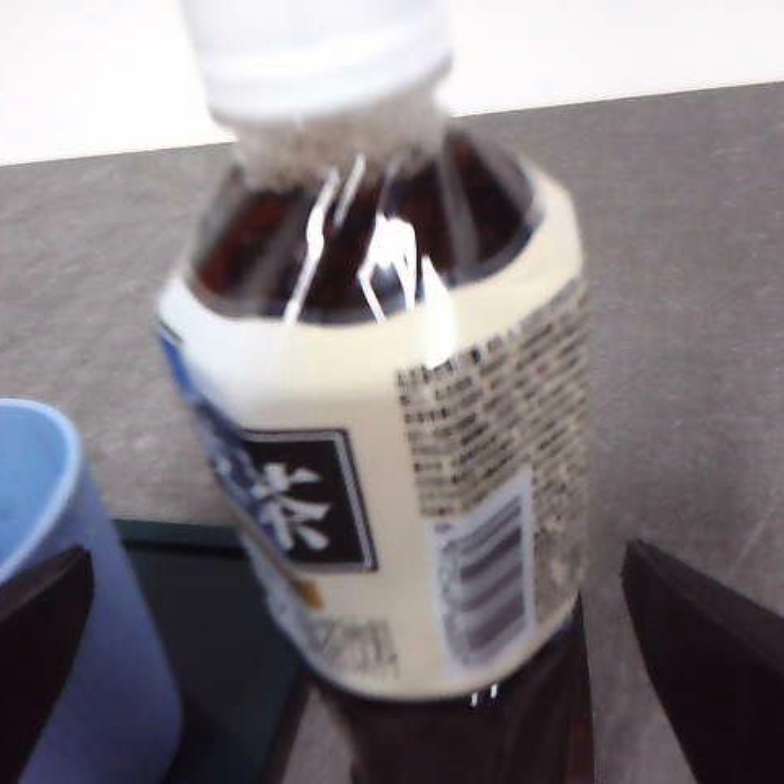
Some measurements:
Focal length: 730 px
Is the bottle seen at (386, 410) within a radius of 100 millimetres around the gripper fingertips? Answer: yes
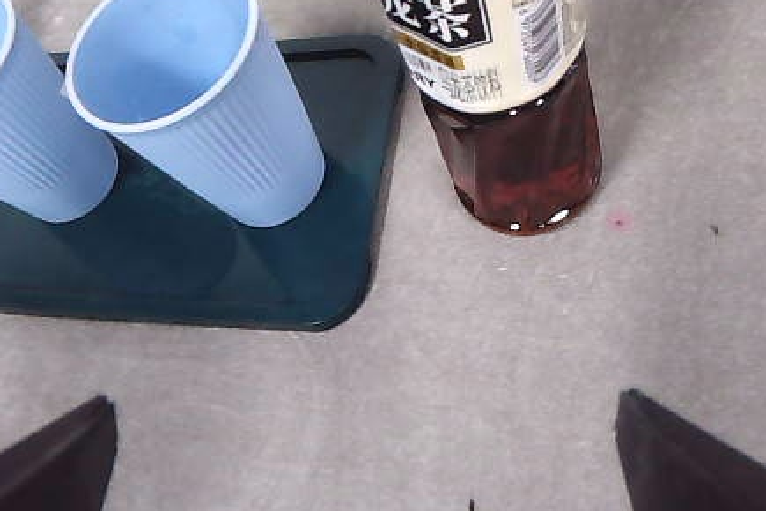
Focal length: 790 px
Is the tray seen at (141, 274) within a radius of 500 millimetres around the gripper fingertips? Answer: yes
